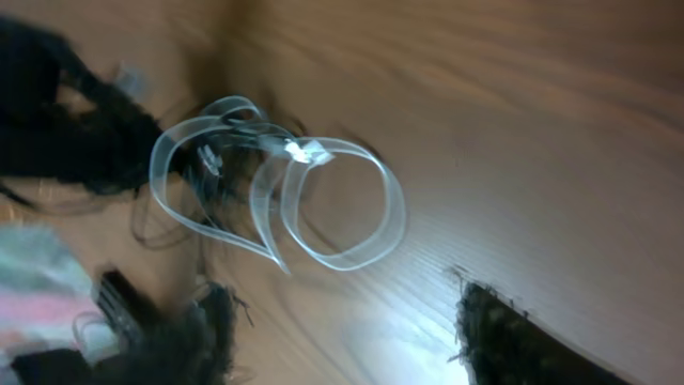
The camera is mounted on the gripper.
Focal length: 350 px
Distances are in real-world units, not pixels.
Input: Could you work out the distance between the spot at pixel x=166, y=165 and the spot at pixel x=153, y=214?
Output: roughly 208 millimeters
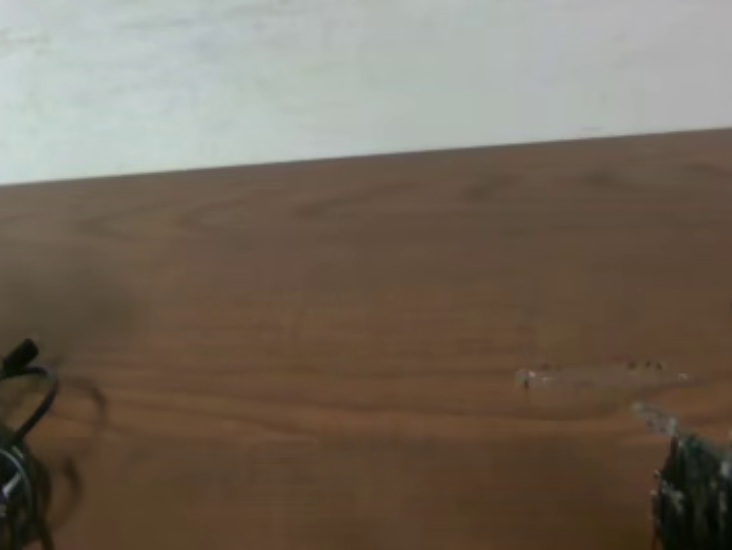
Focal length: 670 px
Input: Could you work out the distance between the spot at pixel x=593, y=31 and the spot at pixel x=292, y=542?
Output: roughly 436 millimeters
